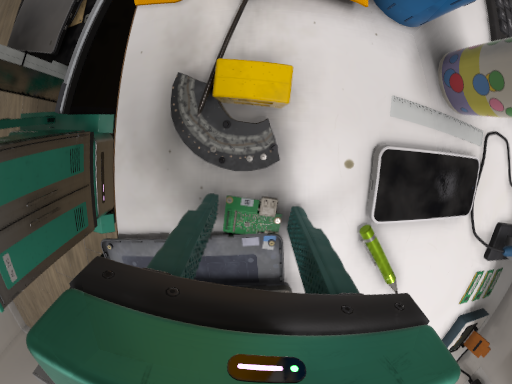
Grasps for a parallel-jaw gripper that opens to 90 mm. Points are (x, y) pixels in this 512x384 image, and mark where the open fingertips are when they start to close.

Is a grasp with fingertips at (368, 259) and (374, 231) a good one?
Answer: No

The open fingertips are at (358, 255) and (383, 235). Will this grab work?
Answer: Yes

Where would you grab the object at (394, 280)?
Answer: [[366, 273], [394, 253]]

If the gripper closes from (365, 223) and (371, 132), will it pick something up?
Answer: No

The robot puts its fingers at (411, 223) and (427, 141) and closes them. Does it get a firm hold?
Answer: Yes

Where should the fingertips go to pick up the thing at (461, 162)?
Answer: [[422, 223], [436, 142]]

